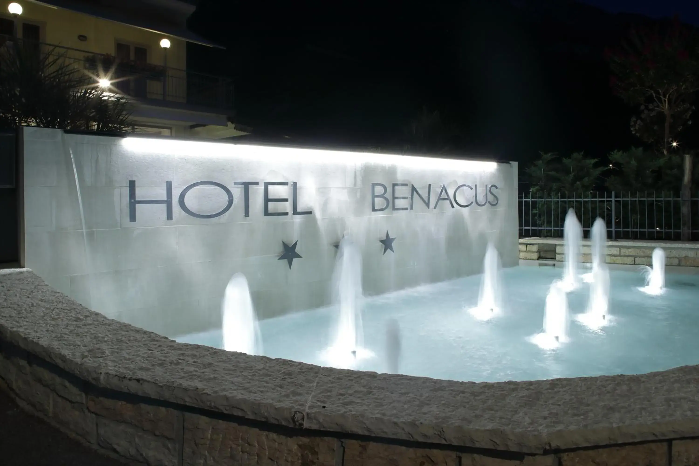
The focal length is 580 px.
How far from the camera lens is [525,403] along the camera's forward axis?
8.58ft

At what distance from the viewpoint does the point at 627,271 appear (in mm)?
13102

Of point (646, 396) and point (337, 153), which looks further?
point (337, 153)

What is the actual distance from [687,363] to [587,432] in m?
4.84

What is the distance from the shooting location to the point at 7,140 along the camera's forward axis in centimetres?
621

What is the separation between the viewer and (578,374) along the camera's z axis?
19.5ft

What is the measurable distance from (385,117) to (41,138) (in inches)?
1627

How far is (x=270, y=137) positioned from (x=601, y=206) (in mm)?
13065

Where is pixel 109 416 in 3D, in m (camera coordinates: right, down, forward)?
(-1.26, 0.97, 3.04)

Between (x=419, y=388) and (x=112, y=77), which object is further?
(x=112, y=77)

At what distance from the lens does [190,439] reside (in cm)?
278

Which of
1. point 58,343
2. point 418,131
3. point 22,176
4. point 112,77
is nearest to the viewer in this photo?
point 58,343

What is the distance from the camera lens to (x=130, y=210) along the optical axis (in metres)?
7.10

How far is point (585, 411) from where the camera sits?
98.7 inches

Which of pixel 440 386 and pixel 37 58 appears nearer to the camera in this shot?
pixel 440 386

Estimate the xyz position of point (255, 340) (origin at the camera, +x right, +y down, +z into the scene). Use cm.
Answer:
(-124, 142, 761)

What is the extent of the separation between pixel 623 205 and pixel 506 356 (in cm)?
1269

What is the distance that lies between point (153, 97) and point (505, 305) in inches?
611

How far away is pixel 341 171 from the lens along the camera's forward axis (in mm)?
9617

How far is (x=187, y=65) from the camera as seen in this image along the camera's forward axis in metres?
32.4

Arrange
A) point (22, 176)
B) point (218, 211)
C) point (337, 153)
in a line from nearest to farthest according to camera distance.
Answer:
point (22, 176)
point (218, 211)
point (337, 153)

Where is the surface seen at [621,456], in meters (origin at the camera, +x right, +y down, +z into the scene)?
(1.12, 0.92, 2.37)

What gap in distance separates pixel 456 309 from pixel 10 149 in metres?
6.58
